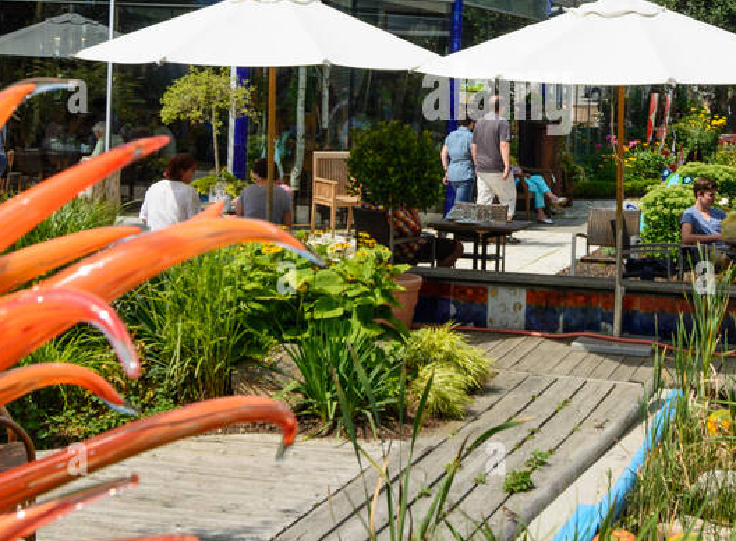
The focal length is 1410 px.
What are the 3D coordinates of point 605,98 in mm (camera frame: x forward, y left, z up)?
(30011, -5115, 3700)

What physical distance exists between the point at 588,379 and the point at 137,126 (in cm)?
1102

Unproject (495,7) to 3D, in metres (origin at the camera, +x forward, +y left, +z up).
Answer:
(23.88, -2.18, 4.49)

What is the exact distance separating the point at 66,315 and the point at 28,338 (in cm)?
4

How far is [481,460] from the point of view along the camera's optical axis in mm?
6777

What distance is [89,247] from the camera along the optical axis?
149 centimetres

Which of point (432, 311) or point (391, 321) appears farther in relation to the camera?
point (432, 311)

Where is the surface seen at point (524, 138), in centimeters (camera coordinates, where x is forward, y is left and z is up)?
(2297, -257, 215)

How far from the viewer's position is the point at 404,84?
22.3 metres

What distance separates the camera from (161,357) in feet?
25.8

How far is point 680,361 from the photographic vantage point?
7.20 metres

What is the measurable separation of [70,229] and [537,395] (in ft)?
9.57

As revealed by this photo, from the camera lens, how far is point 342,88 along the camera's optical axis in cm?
2004

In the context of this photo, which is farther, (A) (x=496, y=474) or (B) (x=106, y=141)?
(B) (x=106, y=141)

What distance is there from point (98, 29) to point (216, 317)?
37.3ft

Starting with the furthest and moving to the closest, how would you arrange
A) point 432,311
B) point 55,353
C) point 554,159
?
point 554,159 > point 432,311 > point 55,353

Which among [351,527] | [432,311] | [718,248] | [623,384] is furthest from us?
[718,248]

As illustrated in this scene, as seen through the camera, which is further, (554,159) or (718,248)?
(554,159)

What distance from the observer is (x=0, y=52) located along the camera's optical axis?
1854 centimetres

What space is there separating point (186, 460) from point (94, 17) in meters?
12.4

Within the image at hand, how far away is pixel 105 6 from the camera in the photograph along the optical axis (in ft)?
60.1

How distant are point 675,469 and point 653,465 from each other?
0.25m

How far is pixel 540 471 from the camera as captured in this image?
6.58 meters
